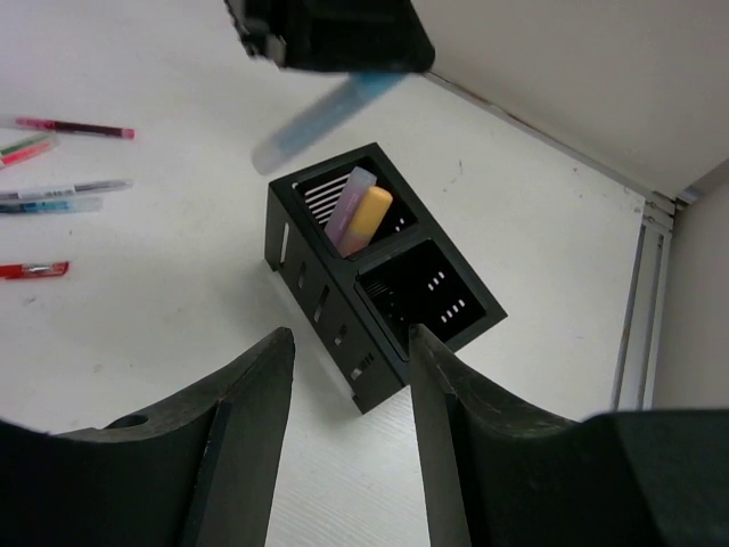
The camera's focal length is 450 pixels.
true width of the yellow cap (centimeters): 2.3
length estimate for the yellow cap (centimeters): 4.3
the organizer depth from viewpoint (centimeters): 32.8
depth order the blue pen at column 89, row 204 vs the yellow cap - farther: blue pen
